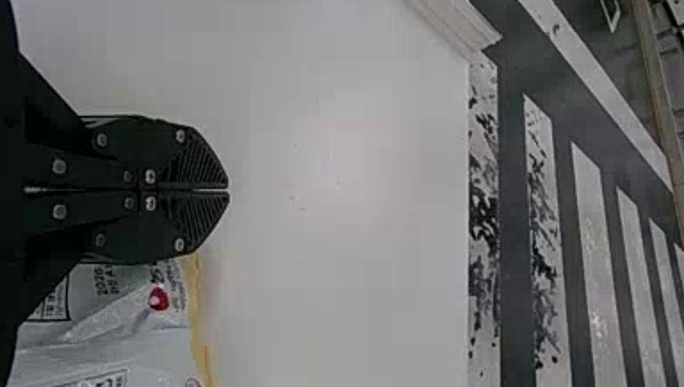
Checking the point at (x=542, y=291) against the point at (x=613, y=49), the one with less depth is the point at (x=542, y=291).
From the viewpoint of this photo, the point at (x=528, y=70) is 2.60 meters away.
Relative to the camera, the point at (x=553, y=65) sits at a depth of 2.97 meters.
